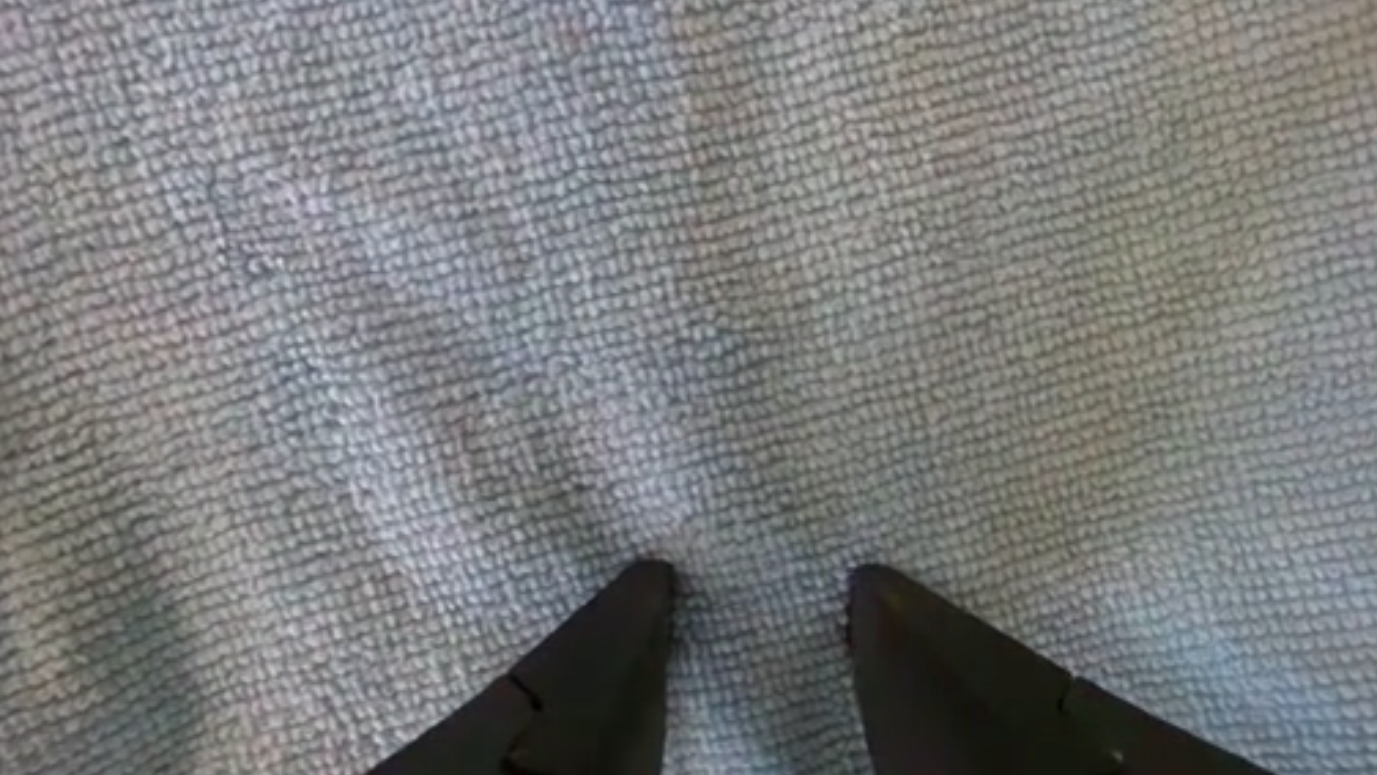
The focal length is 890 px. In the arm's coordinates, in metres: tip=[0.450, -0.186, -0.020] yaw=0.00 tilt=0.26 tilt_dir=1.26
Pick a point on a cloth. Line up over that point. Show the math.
Cloth: at (401, 286)
Where the gripper would land: (772, 609)
Error right in the picture ≈ -0.041 m
Error up in the picture ≈ 0.038 m
Picture right, in the arm's axes = (cos(yaw), sin(yaw)) = (cos(0.00), sin(0.00)) = (1.000, 0.000)
Picture up, in the arm's axes = (-sin(yaw), cos(yaw)) = (0.000, 1.000)
Move = error right × picture right + error up × picture up = -0.041 × (1.000, 0.000) + 0.038 × (0.000, 1.000) = (-0.041, 0.038) m
New position = tip + move = (0.450, -0.186) + (-0.041, 0.038) = (0.409, -0.148) m
Length of the move = √((-0.041)² + 0.038²) = 0.056 m
Lined up already (within 0.02 m)? 0.056 ≥ 0.02, so no
